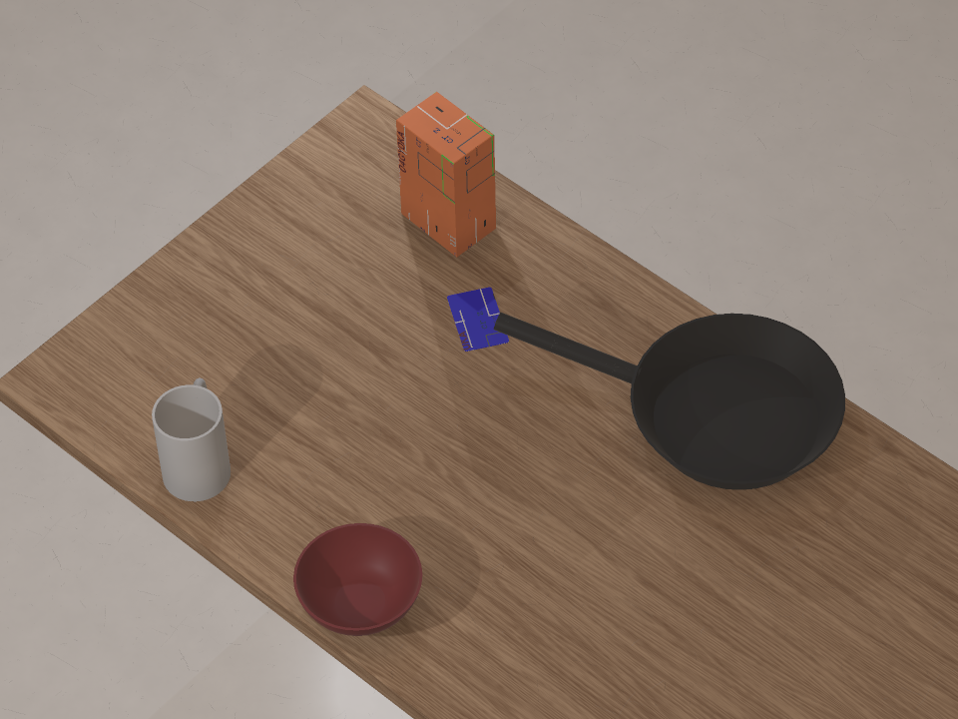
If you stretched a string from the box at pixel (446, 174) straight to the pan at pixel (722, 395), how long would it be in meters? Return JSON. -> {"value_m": 0.41}
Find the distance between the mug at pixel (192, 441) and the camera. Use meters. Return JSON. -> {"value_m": 3.17}
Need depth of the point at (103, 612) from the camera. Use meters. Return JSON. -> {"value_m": 4.08}
